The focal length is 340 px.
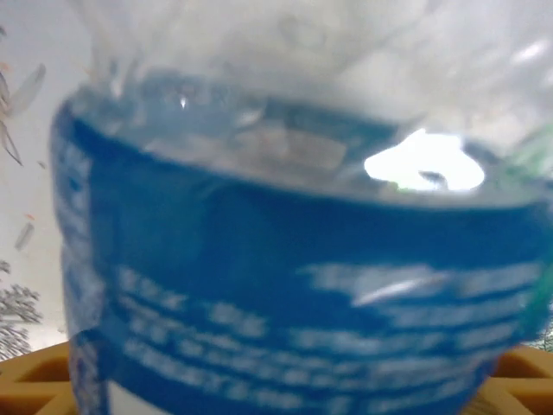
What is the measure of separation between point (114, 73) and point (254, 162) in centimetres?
3.7

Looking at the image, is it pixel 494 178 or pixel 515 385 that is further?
pixel 494 178

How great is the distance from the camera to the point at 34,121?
0.254 feet

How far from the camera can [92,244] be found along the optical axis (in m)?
0.083

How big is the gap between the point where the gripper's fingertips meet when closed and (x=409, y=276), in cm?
4.0

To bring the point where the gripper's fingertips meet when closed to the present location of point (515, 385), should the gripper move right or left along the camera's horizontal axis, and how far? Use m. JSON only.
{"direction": "right", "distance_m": 0.040}

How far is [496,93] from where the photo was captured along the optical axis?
0.270 ft

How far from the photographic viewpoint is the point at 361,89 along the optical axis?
0.080 meters

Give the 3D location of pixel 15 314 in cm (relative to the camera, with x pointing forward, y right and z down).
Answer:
(9.9, -7.5, 3.1)

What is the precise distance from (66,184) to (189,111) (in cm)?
3.6

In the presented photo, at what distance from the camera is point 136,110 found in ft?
0.257

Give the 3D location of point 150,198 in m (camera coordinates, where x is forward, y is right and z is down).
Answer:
(0.079, -0.028, -0.002)

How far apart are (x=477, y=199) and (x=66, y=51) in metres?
0.108

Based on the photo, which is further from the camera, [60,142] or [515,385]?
[60,142]

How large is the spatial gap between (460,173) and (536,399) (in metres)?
0.053

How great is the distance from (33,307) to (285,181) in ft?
0.270

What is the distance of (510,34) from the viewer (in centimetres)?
7.7

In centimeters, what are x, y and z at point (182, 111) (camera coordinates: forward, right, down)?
(7.9, -2.1, -2.2)

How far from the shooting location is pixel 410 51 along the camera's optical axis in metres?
0.077

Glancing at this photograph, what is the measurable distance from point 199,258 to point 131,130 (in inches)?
1.32

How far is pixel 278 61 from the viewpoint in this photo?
0.076 metres

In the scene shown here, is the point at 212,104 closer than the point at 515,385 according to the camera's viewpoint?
No

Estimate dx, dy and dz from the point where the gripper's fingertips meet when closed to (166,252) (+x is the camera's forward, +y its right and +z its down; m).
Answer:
(-0.015, -0.026, -0.024)

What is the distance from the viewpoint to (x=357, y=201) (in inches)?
3.50
